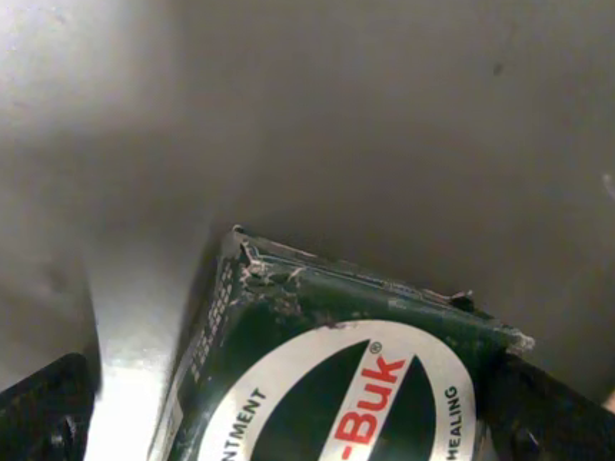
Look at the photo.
Input: How far is it from the fingertips to the green ointment box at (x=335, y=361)?
A. 4.1 centimeters
B. 2.0 centimeters
C. 8.3 centimeters
Output: B
